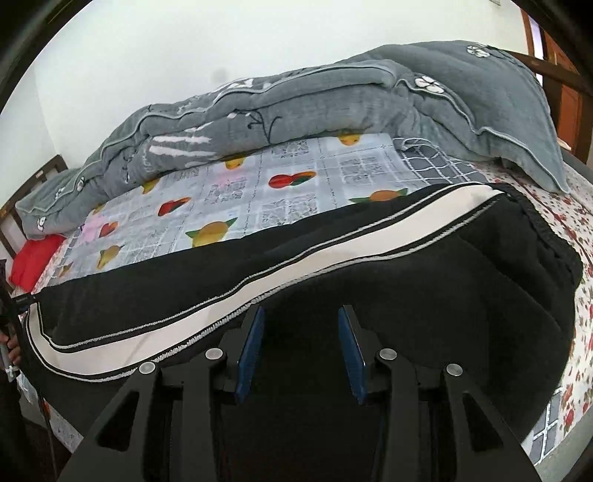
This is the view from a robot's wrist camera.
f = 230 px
the spot at (x=404, y=192) range from camera	276 millimetres
the spot at (x=487, y=266) observed depth	145 millimetres
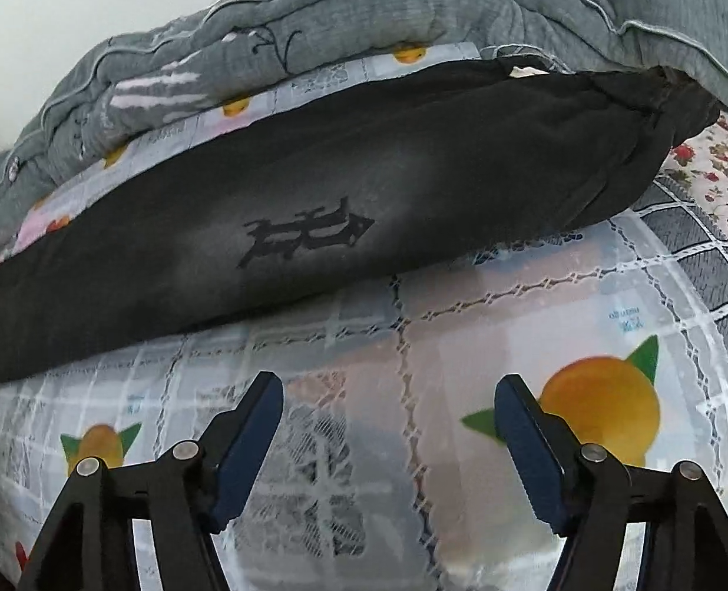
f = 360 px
the spot at (x=240, y=421) range from camera	82 millimetres
the spot at (x=615, y=18) observed depth	266 millimetres
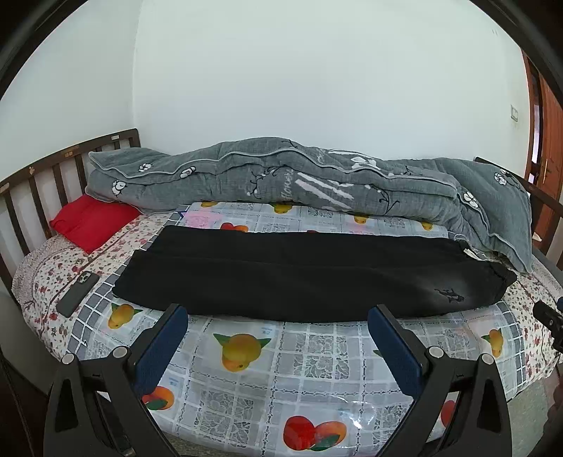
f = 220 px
the spot at (x=250, y=131) range from camera	861 millimetres
the spot at (x=312, y=252) observed depth	507 millimetres
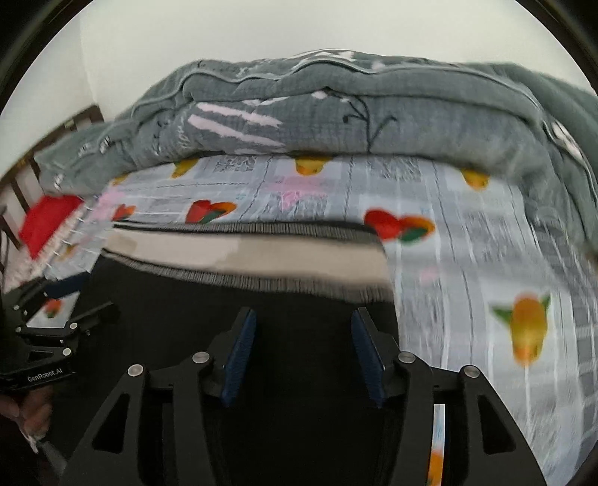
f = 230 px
the spot at (x=265, y=104) range from camera	277 millimetres
the spot at (x=194, y=432) observed depth	42 millimetres
